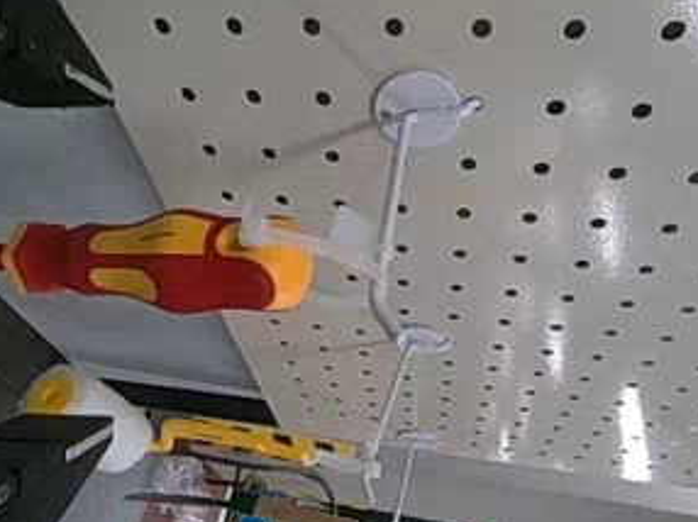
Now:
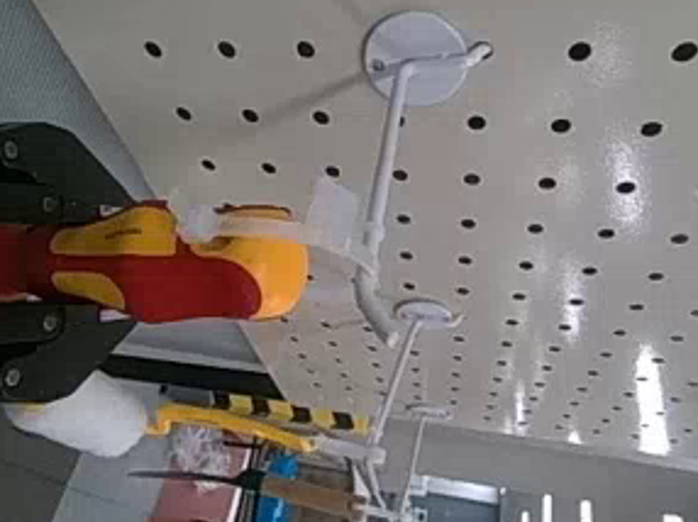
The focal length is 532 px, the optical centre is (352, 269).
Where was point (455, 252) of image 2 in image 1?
[447, 280]
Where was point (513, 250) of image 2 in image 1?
[500, 278]
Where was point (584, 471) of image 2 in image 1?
[567, 512]
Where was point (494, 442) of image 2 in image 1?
[478, 482]
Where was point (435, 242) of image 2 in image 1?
[430, 270]
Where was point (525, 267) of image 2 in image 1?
[511, 294]
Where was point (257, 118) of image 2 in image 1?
[275, 155]
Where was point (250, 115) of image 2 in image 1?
[268, 153]
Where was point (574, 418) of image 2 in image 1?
[557, 444]
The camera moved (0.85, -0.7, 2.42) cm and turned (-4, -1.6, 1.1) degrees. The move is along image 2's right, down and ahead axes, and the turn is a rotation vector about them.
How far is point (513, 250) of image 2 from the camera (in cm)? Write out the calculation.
In image 1: (500, 278)
Lens distortion: small
Without the rotation = (500, 278) rotated by (4, 1.6, -1.1) degrees = (516, 238)
Shift in y = 238 - 250 = -12 px
Pixels from centre = 238 - 269 = -31 px
Depth = (focal length * move down - pixels from centre * move ahead) / shift = (532 * (-0.7) - (-31) * 2.42) / (-12) = (-372.4 - (-75.02)) / (-12) = -297.38 / (-12) = 24.8 cm
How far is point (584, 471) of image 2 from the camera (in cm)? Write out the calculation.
In image 1: (567, 512)
Lens distortion: small
Without the rotation = (567, 512) rotated by (4, 1.6, -1.1) degrees = (582, 467)
Shift in y = 467 - 471 = -4 px, too small to triangulate
Estimated depth ~ 216.5 cm
